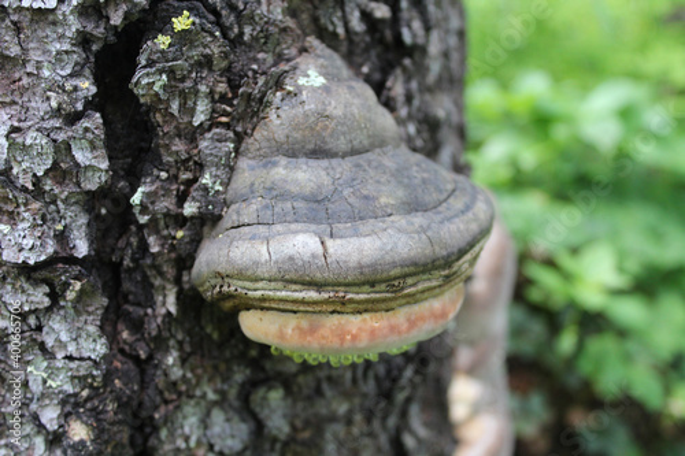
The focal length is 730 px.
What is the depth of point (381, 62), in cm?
41.0
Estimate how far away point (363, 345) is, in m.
0.311
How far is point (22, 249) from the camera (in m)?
0.326
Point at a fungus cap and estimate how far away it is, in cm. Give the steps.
Pixel: (337, 218)
Edge pixels: (277, 92), (400, 341)
Size in the image = sqrt((400 - 277)^2 + (341 - 92)^2) = 278 px
Physical size ≈ 12.0 cm
Distance = focal length * physical size / size in the image = 730 * 12.0 / 278 = 31.5 cm
